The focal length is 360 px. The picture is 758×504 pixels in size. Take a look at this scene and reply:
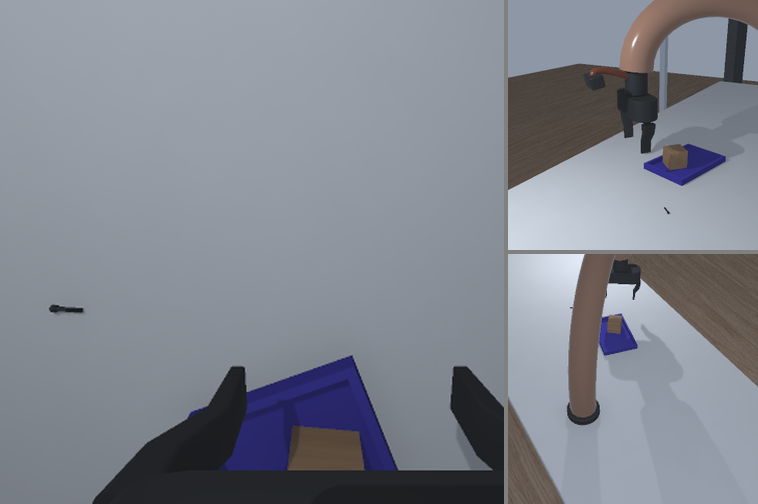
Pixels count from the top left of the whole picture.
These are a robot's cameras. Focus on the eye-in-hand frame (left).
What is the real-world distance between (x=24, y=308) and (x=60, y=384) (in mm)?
53

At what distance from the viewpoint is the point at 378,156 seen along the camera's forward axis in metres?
0.188

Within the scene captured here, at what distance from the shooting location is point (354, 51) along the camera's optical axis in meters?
0.180

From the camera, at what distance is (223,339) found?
0.229m

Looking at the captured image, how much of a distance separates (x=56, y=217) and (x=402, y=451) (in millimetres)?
260

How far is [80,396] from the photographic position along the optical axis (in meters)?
0.256

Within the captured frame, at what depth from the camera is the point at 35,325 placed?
0.821ft

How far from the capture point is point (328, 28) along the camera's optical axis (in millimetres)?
181

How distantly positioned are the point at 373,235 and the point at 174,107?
0.430ft

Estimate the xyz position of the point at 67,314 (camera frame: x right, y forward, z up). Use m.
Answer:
(-0.108, 0.245, -0.038)

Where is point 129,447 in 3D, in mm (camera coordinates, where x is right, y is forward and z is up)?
(-77, 258, -130)

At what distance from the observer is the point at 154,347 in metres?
0.239

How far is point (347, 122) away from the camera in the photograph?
0.617ft

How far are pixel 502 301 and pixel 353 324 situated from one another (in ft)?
0.298
